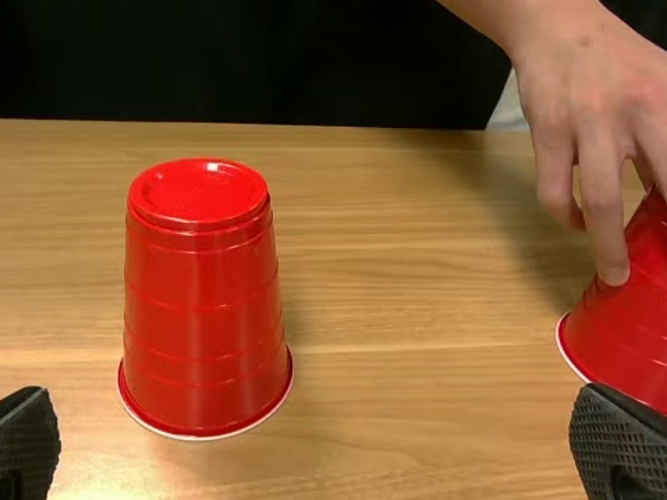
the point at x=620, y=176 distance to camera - 29 centimetres.
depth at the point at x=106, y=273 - 36 centimetres.
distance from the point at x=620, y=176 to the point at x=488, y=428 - 15 centimetres.
